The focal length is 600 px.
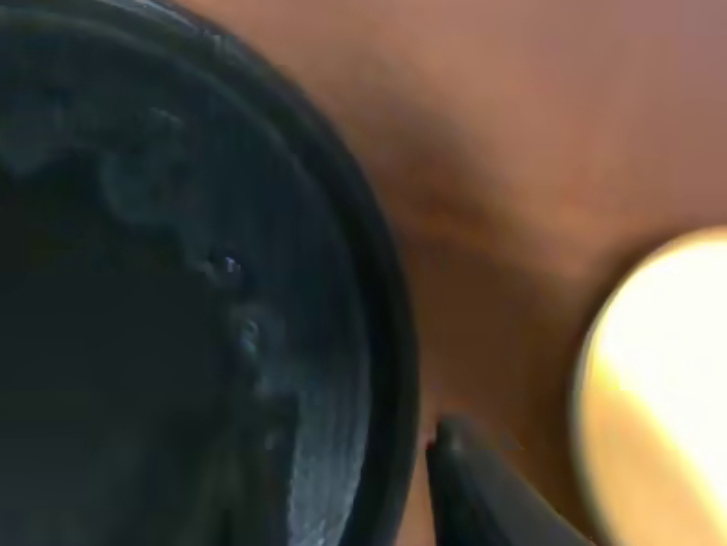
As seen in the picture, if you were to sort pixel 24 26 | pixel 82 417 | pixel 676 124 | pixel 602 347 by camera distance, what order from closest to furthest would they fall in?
1. pixel 82 417
2. pixel 24 26
3. pixel 602 347
4. pixel 676 124

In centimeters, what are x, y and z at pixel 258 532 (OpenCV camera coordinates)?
(-4.4, 10.7, 25.0)

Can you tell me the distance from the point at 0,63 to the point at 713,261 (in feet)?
1.282

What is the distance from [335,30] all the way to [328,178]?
0.099 metres

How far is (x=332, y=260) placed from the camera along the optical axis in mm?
291

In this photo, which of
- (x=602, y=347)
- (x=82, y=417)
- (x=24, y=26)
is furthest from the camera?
(x=602, y=347)

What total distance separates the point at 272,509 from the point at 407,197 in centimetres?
16.6

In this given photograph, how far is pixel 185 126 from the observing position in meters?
0.284

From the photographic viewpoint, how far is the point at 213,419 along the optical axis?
0.256 metres

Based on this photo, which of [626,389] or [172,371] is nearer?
[172,371]

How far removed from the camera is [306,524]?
257mm

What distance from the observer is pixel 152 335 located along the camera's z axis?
256 millimetres

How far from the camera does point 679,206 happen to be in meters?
0.377

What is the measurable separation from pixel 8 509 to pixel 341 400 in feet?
0.460

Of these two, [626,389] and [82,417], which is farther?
[626,389]

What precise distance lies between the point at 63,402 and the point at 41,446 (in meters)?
0.018

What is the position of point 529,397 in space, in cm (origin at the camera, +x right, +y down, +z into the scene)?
(8.2, 6.2, 31.0)

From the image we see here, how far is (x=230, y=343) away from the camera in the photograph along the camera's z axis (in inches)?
10.48

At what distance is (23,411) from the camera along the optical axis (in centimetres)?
23.3

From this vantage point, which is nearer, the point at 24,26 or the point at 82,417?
the point at 82,417

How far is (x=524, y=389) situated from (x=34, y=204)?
0.249 meters

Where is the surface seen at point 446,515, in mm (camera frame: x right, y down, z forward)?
(11, 33, 85)

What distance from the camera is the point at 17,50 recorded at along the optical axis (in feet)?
0.872
